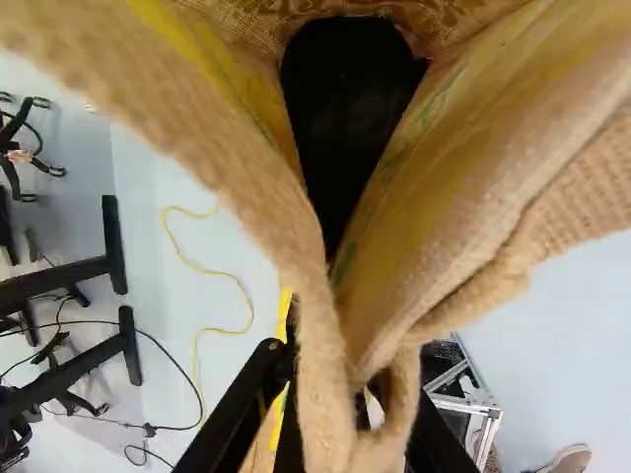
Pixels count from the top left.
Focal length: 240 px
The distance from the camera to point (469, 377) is 24 inches.
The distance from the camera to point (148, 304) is 56 inches.
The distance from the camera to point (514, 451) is 43 inches.
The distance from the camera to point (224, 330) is 53 inches.
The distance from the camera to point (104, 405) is 70 inches.
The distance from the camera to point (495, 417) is 20 inches.
